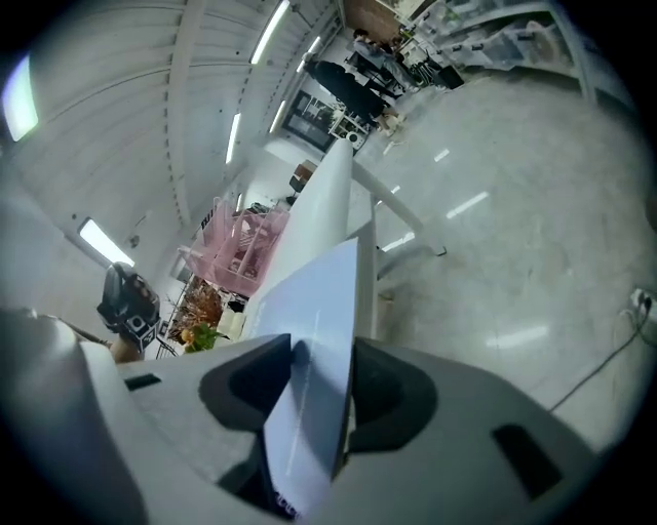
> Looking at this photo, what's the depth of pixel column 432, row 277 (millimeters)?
726 mm
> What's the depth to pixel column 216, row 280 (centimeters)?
44.9 cm
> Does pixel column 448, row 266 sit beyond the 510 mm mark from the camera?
yes
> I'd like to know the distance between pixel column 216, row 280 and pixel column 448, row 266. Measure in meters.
1.018 m
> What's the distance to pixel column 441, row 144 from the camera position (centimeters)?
97.1 cm
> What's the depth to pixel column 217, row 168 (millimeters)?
3313 mm
